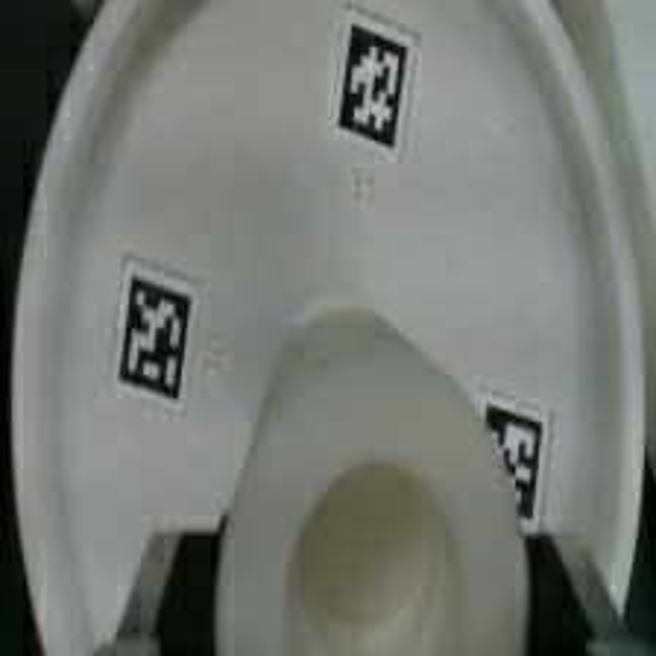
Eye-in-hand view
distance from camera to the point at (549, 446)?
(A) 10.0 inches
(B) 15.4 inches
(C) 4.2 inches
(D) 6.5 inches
D
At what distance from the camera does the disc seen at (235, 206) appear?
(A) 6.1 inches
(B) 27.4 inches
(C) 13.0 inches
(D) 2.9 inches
A
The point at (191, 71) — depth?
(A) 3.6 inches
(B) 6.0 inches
B
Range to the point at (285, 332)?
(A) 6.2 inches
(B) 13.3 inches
A
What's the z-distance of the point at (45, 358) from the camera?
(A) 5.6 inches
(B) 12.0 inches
A
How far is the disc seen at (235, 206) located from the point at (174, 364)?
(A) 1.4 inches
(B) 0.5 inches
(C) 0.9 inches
A
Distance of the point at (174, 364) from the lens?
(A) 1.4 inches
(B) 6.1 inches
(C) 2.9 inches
B
